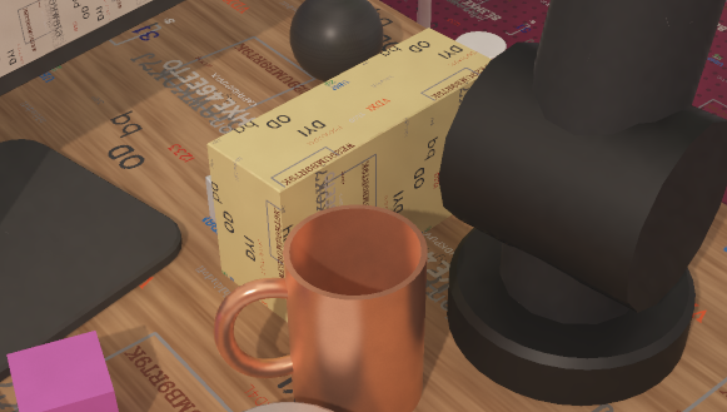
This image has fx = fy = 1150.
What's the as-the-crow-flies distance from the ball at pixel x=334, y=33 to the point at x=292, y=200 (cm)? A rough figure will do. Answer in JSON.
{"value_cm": 22}
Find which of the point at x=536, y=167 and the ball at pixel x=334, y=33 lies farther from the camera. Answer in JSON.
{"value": "ball at pixel x=334, y=33"}
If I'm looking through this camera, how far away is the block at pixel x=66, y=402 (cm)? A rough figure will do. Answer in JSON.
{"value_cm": 54}
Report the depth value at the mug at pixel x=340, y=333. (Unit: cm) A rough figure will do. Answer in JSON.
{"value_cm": 54}
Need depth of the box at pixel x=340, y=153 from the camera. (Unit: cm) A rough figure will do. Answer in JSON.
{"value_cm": 61}
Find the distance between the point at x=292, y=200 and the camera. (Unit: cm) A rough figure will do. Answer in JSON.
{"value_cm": 59}
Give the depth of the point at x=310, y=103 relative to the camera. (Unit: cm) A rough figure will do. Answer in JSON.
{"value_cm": 64}
